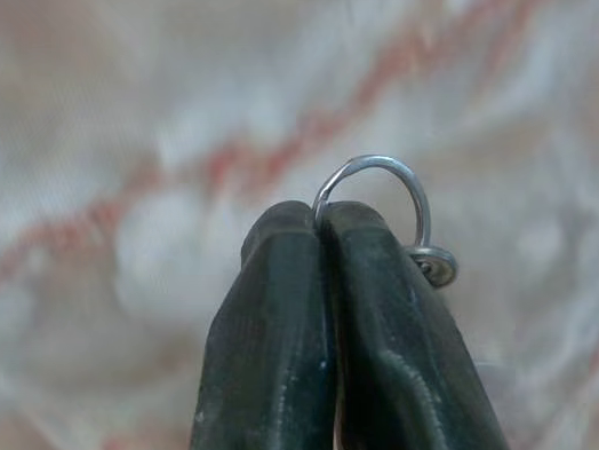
Check which of the spot at <591, 72> and the spot at <191, 30> is farther from the camera. Reply in plain English. Answer: Ranking the spot at <591, 72> and the spot at <191, 30> by depth, the farther comes out as the spot at <591, 72>.
which is deeper the spot at <476, 194> or the spot at <306, 55>
Reply in plain English. Answer: Between the spot at <476, 194> and the spot at <306, 55>, the greater distance from the camera belongs to the spot at <476, 194>.
Let me know the depth of the spot at <270, 226>. Reply in plain English. Answer: Relative to the camera, the spot at <270, 226> sits at a depth of 8.6 centimeters.
What distance is the spot at <89, 116> from the camera at? Reply in plain English. Answer: The depth of the spot at <89, 116> is 12.0 centimeters.
Is the spot at <200, 30> less than 8 centimeters away from where the picture was taken? Answer: no
